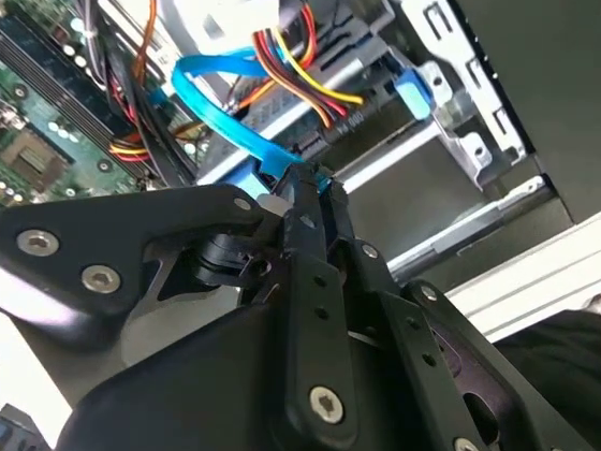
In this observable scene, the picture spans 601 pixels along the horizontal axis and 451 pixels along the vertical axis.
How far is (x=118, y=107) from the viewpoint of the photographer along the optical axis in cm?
25.3

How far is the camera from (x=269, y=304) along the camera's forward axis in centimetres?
8.8

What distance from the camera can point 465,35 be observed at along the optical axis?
140 millimetres

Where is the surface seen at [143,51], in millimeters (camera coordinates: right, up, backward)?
(-96, 106, -252)

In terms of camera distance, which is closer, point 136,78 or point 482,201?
point 482,201

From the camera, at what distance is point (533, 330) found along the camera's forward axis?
29.21 inches

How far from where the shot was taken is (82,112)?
28.7 centimetres

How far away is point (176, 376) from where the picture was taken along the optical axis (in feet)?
0.208

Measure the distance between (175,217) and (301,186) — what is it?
2.16 inches

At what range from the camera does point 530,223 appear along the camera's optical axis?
0.581 ft

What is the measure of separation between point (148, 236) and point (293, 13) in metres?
0.118

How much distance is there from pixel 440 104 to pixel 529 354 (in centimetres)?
71.1

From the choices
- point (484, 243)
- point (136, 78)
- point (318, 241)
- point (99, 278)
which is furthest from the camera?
point (136, 78)

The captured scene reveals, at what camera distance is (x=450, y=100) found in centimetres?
17.0

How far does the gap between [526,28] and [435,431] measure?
0.127m

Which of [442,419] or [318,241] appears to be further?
[318,241]

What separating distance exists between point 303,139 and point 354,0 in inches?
2.36

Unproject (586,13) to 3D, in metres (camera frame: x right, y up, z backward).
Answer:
(0.089, 0.066, -0.134)

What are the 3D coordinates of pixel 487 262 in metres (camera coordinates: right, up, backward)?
(0.081, -0.016, -0.187)

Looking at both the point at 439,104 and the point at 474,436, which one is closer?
the point at 474,436

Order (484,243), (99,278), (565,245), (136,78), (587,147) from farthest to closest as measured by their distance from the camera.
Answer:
1. (565,245)
2. (136,78)
3. (484,243)
4. (587,147)
5. (99,278)

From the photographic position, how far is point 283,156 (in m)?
0.159

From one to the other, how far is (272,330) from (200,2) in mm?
267
